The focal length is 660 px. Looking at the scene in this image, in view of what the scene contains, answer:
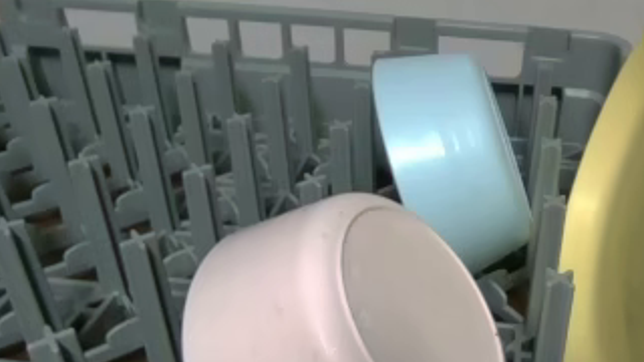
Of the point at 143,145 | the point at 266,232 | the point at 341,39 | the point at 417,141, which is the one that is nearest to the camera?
the point at 266,232

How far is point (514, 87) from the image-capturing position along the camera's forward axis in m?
0.462

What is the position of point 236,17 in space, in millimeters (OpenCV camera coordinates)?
(-60, -120, 502)

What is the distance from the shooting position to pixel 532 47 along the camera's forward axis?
0.442 m

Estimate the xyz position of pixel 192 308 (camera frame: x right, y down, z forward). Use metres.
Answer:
(-0.037, 0.038, 0.206)

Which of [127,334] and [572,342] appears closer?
[572,342]

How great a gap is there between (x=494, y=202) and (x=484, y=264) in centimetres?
4.0

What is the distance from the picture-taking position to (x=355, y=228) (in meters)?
0.208

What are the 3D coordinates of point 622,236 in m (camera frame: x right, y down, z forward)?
(0.151, 0.028, 0.307)

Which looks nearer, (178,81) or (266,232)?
(266,232)

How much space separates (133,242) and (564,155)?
1.008 ft

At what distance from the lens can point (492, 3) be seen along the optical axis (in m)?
0.560

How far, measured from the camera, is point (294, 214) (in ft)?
0.727

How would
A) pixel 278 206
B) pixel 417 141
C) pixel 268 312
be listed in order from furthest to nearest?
pixel 278 206, pixel 417 141, pixel 268 312

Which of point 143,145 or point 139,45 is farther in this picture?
point 139,45

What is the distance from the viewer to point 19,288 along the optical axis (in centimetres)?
29.2

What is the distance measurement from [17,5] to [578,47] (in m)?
0.418

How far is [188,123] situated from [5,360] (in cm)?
21.4

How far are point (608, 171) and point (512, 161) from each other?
0.273 feet

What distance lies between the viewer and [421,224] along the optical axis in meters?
0.243

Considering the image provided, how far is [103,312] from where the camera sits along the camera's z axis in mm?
351

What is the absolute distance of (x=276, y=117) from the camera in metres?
0.448

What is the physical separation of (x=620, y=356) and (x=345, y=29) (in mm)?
310
